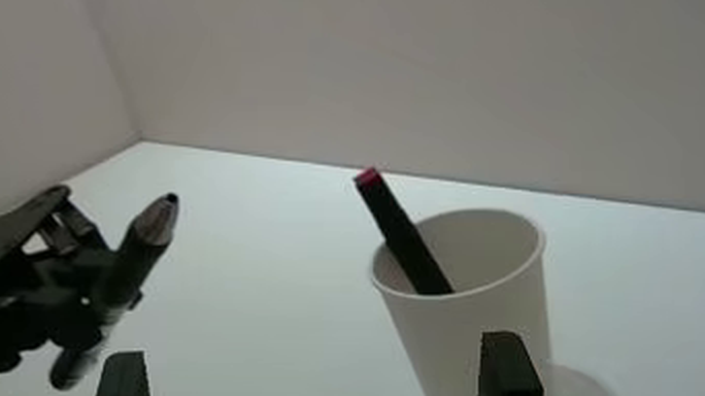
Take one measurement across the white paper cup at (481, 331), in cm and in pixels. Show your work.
True size ≈ 7.0 cm
Opposite edges: (414, 362), (545, 303)
Size in the image = √((545 − 414)² + (362 − 303)²) = 144 px
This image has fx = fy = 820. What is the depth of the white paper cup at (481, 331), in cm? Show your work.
Depth = focal length × true size ÷ size in the image = 820 × 7.0 ÷ 144 = 39.9 cm
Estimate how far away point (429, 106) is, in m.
0.73
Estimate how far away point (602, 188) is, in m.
0.63
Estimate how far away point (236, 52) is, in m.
0.90
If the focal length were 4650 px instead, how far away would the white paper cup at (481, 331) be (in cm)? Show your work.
Depth = focal length × true size ÷ size in the image = 4650 × 7.0 ÷ 144 = 226.0 cm
